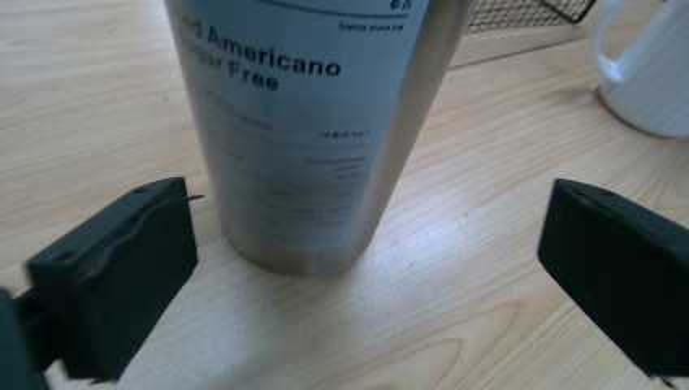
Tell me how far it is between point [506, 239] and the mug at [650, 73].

My estimate is 0.184 metres.

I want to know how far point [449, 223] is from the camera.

Point [449, 223] sits about 0.205 metres away.

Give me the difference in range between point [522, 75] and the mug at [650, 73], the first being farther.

That's about 0.048 metres.

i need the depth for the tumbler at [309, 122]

Somewhere near 0.092 metres.

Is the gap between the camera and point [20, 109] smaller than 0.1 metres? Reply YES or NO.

NO

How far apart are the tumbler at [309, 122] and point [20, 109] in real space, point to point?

Somewhere around 0.220 metres.

